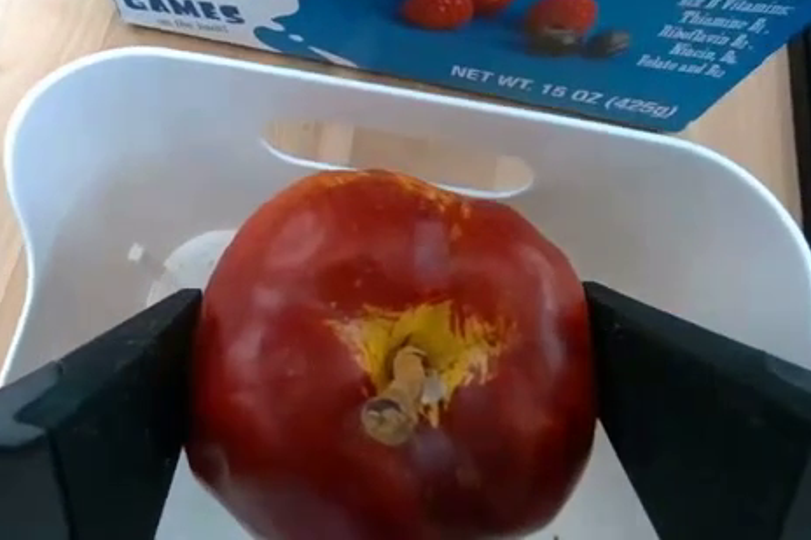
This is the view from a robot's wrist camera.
- Is the white square tub near (76,138) positioned less than 4.7 centimeters from the arm's fingertips?
- no
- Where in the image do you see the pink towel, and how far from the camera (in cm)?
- I don't see the pink towel anywhere in the frame.
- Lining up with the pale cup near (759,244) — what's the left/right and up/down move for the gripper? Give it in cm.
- I don't see the pale cup anywhere in the frame.
